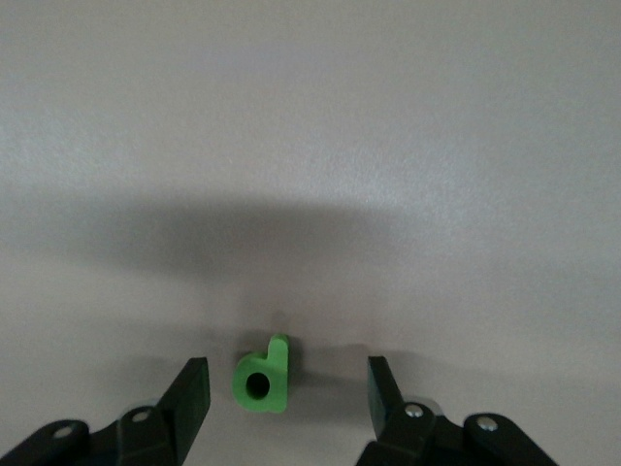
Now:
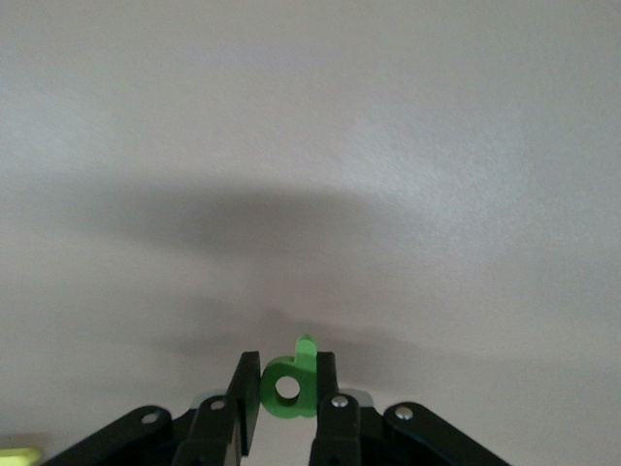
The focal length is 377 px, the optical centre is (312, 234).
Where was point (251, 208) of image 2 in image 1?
[167, 200]
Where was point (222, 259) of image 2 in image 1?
[135, 259]
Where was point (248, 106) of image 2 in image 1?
[161, 86]
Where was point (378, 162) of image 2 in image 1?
[308, 146]
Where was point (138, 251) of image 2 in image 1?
[39, 253]
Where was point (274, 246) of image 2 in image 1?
[193, 243]
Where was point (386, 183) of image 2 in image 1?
[317, 170]
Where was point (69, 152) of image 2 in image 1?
out of view
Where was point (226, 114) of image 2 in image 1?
[137, 95]
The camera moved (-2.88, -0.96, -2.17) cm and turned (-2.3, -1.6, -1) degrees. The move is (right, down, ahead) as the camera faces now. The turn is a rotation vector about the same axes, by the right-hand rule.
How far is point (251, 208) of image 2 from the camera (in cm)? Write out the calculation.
Match in image 1: (167, 200)
Lens distortion: small
Corrected for the turn = (167, 200) rotated by (2.3, 1.6, 1) degrees = (179, 183)
Shift in x = 179 − 251 = -72 px
Pixels from centre = 179 − 312 = -133 px
Depth = (focal length × move right − pixels from centre × move ahead) / shift = (377 × (-2.88) − (-133) × (-2.17)) / (-72) = (-1085.76 − 288.61) / (-72) = -1374.37 / (-72) = 19.1 cm
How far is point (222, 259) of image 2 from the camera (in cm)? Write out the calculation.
Match in image 1: (135, 259)
Lens distortion: small
Corrected for the turn = (135, 259) rotated by (2.3, 1.6, 1) degrees = (148, 241)
Shift in x = 148 − 222 = -74 px
Pixels from centre = 148 − 312 = -164 px
Depth = (focal length × move right − pixels from centre × move ahead) / shift = (377 × (-2.88) − (-164) × (-2.17)) / (-74) = (-1085.76 − 355.88) / (-74) = -1441.64 / (-74) = 19.5 cm
